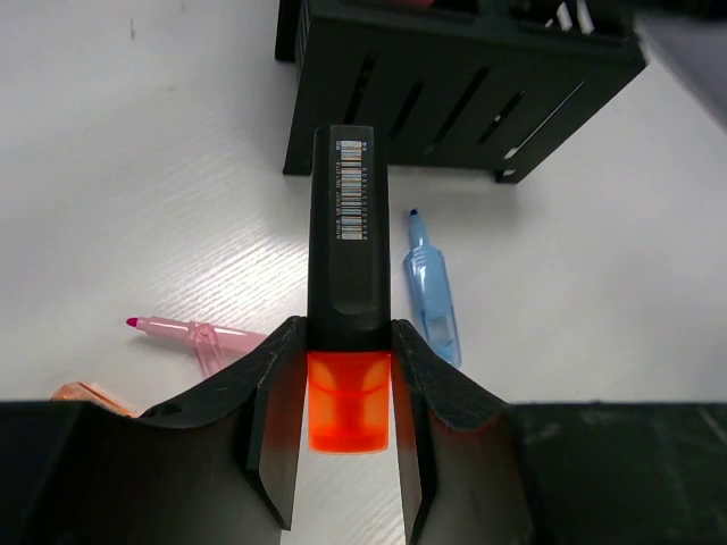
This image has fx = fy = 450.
**Give me the depth of the spot at pixel x=456, y=393. [inches] A rough figure will do.**
Around 3 in.

**Estimate the camera's range to the spot at pixel x=125, y=40. [inches] A rough figure will do.**
Around 12 in.

**Is it the case that the spot at pixel x=35, y=224 is closer to the camera than the spot at pixel x=708, y=311?**
Yes.

**What's the distance between the spot at pixel x=210, y=358 and the spot at pixel x=708, y=311? [inches] A rough figure will do.**
Around 16 in.

**depth from camera for the spot at pixel x=319, y=80
[inches] A rough figure will do.**
Around 9 in.

